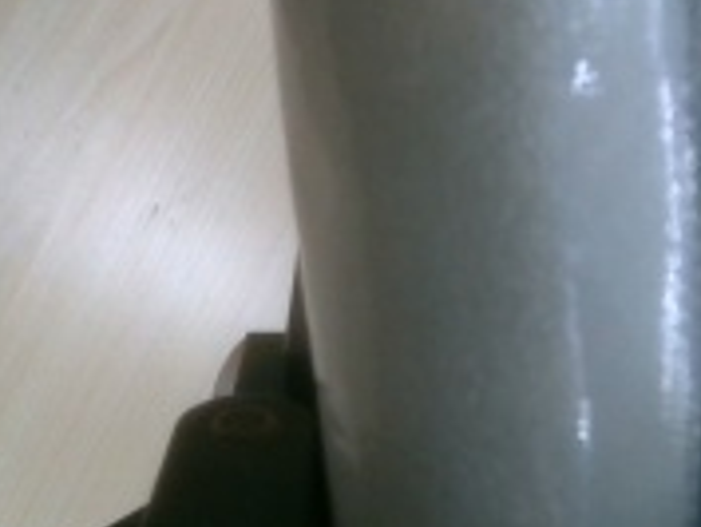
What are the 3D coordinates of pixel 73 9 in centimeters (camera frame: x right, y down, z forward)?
(-9.1, -8.3, 27.9)

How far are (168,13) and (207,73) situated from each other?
0.044 metres

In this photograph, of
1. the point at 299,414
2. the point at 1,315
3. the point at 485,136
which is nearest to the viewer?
the point at 485,136

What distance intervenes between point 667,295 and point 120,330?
1.097 feet

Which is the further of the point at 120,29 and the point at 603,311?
the point at 120,29

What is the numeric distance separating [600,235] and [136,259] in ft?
1.064

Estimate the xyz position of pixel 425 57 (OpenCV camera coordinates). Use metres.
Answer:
(0.005, -0.014, 0.060)

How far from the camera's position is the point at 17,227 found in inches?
11.66

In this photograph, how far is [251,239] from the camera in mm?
419

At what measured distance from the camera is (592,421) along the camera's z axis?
0.203ft

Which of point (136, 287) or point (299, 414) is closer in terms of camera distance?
point (299, 414)

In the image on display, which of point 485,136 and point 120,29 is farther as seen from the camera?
point 120,29

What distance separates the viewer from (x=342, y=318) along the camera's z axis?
6.7 centimetres

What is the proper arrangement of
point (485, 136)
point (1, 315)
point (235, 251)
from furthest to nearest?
point (235, 251)
point (1, 315)
point (485, 136)

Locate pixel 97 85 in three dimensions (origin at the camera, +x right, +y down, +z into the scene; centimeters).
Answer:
(-9.0, -6.4, 30.5)

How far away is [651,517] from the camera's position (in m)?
0.063

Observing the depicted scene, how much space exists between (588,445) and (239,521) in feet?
0.091

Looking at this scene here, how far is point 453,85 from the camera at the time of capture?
6.0cm

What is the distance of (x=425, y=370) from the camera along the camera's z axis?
0.207 feet

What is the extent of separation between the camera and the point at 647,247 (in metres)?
0.061

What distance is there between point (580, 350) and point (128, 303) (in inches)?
13.01

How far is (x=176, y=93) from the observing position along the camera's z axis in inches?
13.80
